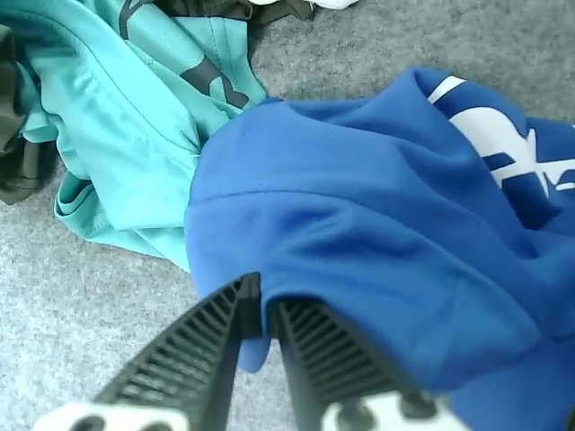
Question: Taking depth into account, what's the distance between the teal shirt at x=136, y=117 and point x=295, y=20, in meters? A rough figure will do.
Answer: 0.10 metres

Question: the dark garment at x=15, y=171 vs the teal shirt at x=136, y=117, which is further away
Answer: the dark garment

Question: Measure the straight-line distance from the dark garment at x=15, y=171 to point x=48, y=30. (in meters) A rough figure will do.
Answer: 0.09 metres

